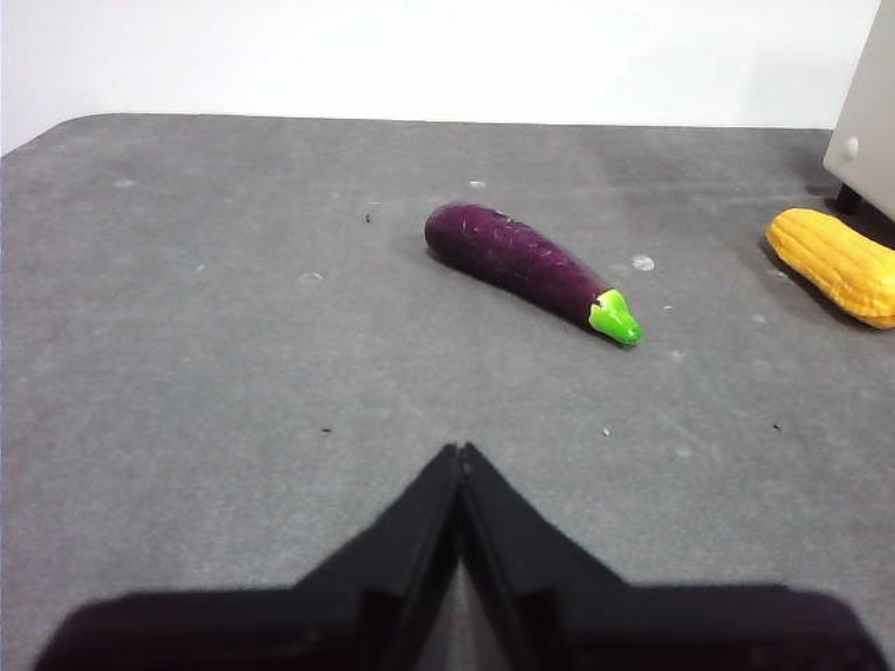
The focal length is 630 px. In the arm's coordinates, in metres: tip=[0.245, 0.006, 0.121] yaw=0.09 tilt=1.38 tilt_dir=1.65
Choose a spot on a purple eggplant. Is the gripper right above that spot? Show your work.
Purple eggplant: pixel (525, 263)
Going straight down, the gripper lands: below the picture
Offset right in the picture ≈ 0.045 m
Offset up in the picture ≈ 0.265 m
Picture right, in the arm's axes = (cos(yaw), sin(yaw)) = (cos(0.09), sin(0.09)) = (0.996, 0.090)
Picture up, in the arm's axes = (-sin(yaw), cos(yaw)) = (-0.090, 0.996)
Move = offset right · picture right + offset up · picture up = 0.045 · (0.996, 0.090) + 0.265 · (-0.090, 0.996) = (0.021, 0.268) m
Goal = tip + move = (0.245, 0.006) + (0.021, 0.268) = (0.266, 0.274) m
Distance to move = √(0.021² + 0.268²) = 0.269 m
Lined up (within 0.02 m)? 0.269 ≥ 0.02, so no
